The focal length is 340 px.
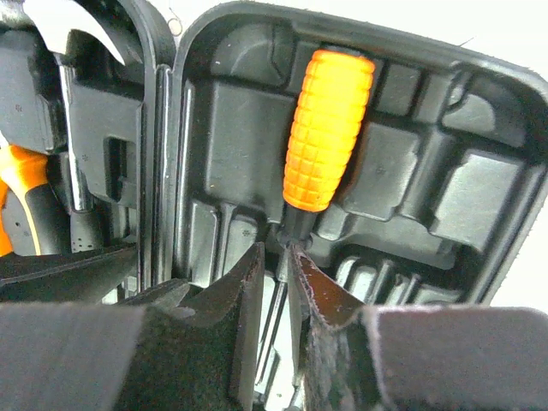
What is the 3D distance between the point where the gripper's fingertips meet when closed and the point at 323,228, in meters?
0.024

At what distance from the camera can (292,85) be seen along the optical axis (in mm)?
143

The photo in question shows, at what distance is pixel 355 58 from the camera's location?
11.7cm

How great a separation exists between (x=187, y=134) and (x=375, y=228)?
94 millimetres

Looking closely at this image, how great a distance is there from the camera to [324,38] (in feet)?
0.378

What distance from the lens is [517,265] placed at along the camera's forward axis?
0.162m

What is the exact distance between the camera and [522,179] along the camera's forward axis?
0.122 meters

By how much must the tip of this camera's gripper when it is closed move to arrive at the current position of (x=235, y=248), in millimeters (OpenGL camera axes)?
(-20, -1, -17)

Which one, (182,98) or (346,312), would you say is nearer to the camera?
(346,312)

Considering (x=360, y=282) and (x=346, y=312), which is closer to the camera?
(x=346, y=312)

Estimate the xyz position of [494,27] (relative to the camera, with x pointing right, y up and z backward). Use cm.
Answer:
(8.2, 6.9, -12.6)

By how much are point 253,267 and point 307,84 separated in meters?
0.070

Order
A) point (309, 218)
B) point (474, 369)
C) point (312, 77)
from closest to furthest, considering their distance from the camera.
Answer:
point (474, 369)
point (312, 77)
point (309, 218)

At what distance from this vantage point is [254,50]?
0.138 meters

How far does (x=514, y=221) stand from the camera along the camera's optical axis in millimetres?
128

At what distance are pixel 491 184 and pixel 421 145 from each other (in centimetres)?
3.0

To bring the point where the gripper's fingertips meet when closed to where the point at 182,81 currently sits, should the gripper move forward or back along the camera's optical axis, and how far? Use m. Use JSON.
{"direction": "back", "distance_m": 0.021}

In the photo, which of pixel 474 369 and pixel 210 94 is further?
pixel 210 94

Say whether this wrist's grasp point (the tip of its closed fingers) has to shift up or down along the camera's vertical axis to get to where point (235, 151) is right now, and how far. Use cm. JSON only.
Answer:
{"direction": "up", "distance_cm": 4.5}

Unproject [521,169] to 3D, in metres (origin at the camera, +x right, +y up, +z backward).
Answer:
(0.089, 0.014, -0.121)

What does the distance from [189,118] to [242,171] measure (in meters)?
0.035

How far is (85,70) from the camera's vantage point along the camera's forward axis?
15.4 centimetres

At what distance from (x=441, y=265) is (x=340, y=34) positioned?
0.111 metres

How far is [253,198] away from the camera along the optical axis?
0.533 feet

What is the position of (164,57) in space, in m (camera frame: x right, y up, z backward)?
(-0.044, 0.060, -0.131)

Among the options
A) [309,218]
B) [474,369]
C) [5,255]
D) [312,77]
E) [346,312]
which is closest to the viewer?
[474,369]

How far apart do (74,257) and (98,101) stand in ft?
0.232
